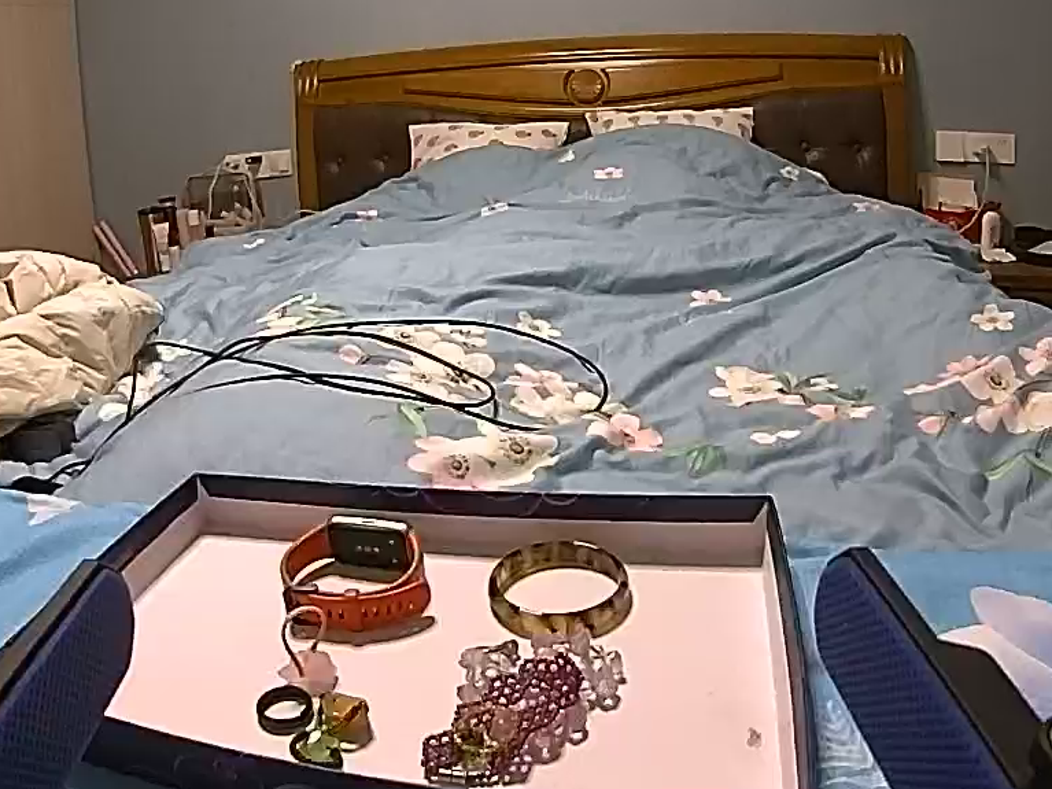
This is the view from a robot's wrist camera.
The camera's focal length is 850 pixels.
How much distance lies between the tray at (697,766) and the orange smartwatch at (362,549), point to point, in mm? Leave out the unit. 193
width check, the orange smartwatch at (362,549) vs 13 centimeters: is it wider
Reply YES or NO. NO
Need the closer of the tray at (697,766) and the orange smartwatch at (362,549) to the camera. tray
